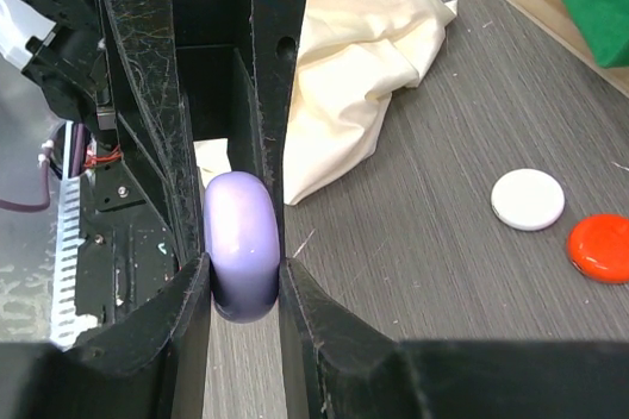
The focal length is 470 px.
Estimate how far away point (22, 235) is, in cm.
49.4
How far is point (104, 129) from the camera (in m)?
0.453
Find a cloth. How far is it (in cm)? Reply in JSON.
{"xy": [373, 35], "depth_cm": 42.5}
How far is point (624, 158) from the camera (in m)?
0.359
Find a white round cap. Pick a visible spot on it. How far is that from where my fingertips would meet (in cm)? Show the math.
Where the fingertips would meet: at (245, 266), depth ≈ 14.9 cm
White round cap: at (527, 198), depth ≈ 35.0 cm
Forward = object depth − fingertip depth = 35.0 − 14.9 = 20.1 cm
Right of the fingertips ≈ 20.9 cm
Down from the fingertips ≈ -2.7 cm
Distance = √(forward² + right² + down²) = √(20.1² + 20.9² + (-2.7)²) = 29.1 cm
